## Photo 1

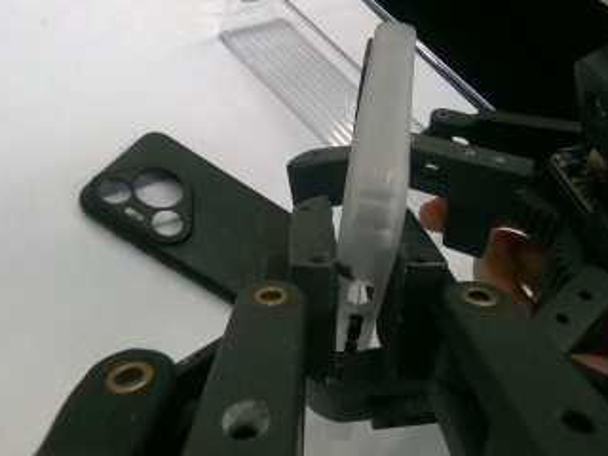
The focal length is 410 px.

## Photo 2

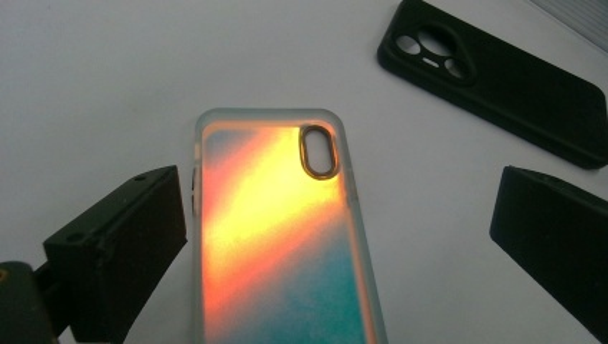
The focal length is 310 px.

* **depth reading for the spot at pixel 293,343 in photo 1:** 6.2 centimetres
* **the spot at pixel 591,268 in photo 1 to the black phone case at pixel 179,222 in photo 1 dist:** 20.5 centimetres
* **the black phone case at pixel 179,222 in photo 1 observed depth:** 24.7 centimetres
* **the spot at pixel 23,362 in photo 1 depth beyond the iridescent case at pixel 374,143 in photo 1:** 9.8 centimetres
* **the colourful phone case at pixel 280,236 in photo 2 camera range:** 14.2 centimetres
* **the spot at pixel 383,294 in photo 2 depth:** 14.1 centimetres
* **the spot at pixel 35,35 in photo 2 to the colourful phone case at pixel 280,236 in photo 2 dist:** 16.7 centimetres
